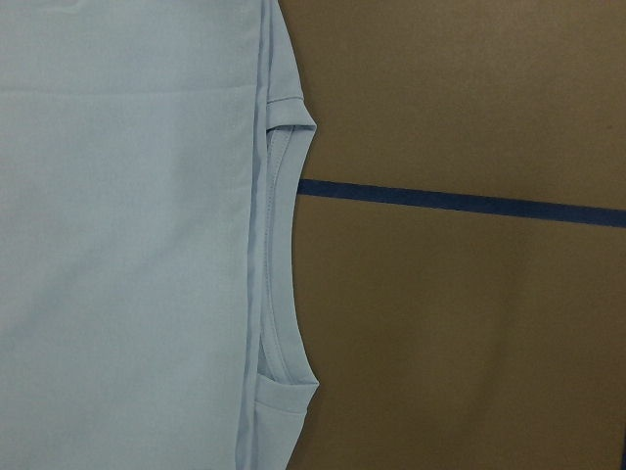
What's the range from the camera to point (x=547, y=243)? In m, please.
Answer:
From the viewpoint of this photo, point (x=547, y=243) is 0.263 metres away.
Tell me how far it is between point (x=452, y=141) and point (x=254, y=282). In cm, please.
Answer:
The distance of point (x=452, y=141) from point (x=254, y=282) is about 14.9 centimetres.
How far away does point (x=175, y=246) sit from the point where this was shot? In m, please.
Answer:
The z-distance from the camera to point (x=175, y=246) is 0.292 metres.
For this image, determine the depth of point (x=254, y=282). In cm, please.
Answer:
Point (x=254, y=282) sits 28.5 centimetres from the camera.
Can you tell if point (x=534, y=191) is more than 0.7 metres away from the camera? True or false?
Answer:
false
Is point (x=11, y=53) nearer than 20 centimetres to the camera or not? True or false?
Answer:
false
